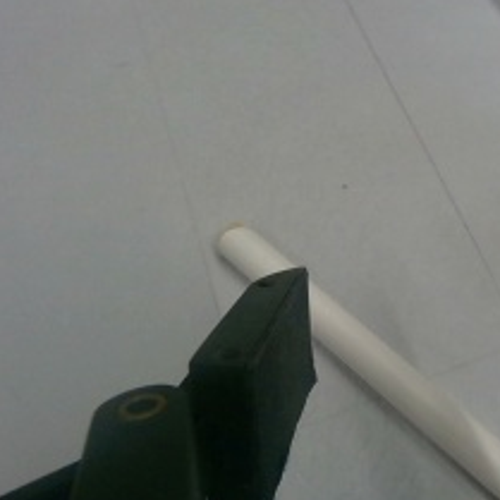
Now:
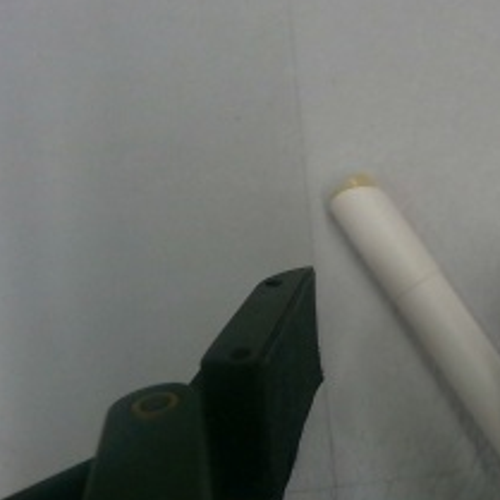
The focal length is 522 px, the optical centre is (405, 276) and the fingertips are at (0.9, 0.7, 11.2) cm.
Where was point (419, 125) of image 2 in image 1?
[274, 190]
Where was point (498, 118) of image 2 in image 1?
[328, 178]
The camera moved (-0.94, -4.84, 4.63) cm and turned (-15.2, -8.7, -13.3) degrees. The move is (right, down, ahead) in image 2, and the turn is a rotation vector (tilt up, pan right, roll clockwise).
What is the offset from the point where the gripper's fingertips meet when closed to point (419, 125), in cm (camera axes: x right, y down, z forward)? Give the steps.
In image 1: (274, 190)
Lens distortion: small
With the camera's turn undone = (274, 190) rotated by (15.2, 8.7, 13.3) degrees = (389, 21)
Shift in y = 21 - 125 = -104 px
Pixels from centre = 21 - 276 = -255 px
Depth = (focal length · move down - pixels from centre · move ahead) / shift = (522 · (-4.84) - (-255) · 4.63) / (-104) = (-2526.48 - (-1180.65)) / (-104) = -1345.83 / (-104) = 12.9 cm
Right of the camera = (x - centre x) · depth / focal length = (419 - 405) · 12.9 / 522 = 0.3 cm
Down from the camera = (y - centre y) · depth / focal length = (125 - 276) · 12.9 / 522 = -3.7 cm
Offset = (right, down, depth) - fingertips = (0.3, -3.7, 12.9) - (0.9, 0.7, 11.2) = (-0.6, -4.4, 1.7) cm
Between the fingers? no
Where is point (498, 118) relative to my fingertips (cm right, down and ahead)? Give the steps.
In image 1: (328, 178)
Lens distortion: small
With the camera's turn undone = (328, 178) rotated by (15.2, 8.7, 13.3) degrees = (448, 18)
Shift in y = 18 - 118 = -100 px
Pixels from centre = 18 - 276 = -258 px
Depth = (focal length · move down - pixels from centre · move ahead) / shift = (522 · (-4.84) - (-258) · 4.63) / (-100) = (-2526.48 - (-1194.54)) / (-100) = -1331.94 / (-100) = 13.3 cm
Right of the camera = (x - centre x) · depth / focal length = (498 - 405) · 13.3 / 522 = 2.4 cm
Down from the camera = (y - centre y) · depth / focal length = (118 - 276) · 13.3 / 522 = -4.0 cm
Offset = (right, down, depth) - fingertips = (2.4, -4.0, 13.3) - (0.9, 0.7, 11.2) = (1.5, -4.7, 2.1) cm
Between the fingers? no
